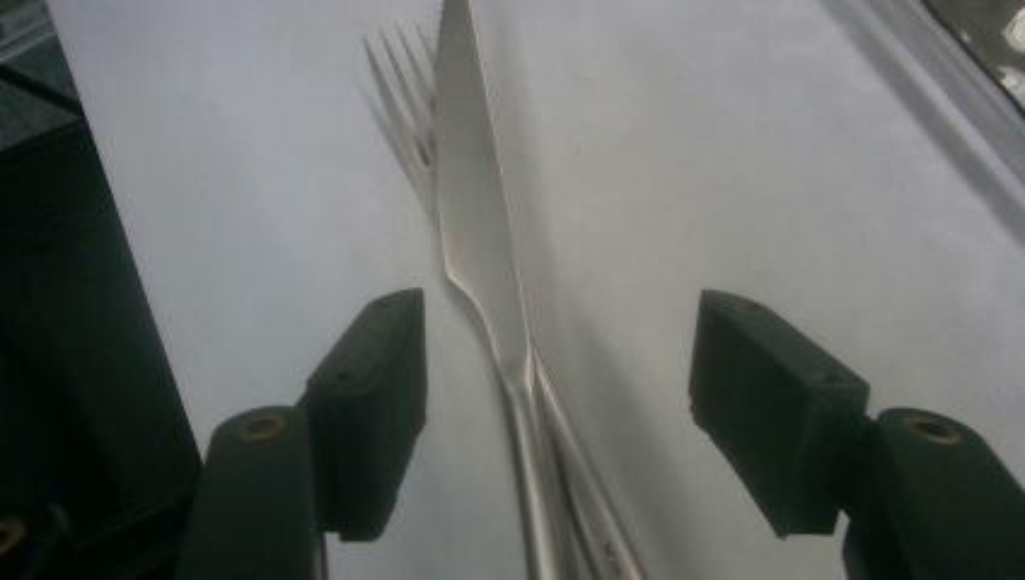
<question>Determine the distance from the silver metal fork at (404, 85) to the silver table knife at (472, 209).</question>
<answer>0.059m</answer>
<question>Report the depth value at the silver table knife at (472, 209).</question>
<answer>0.147m</answer>
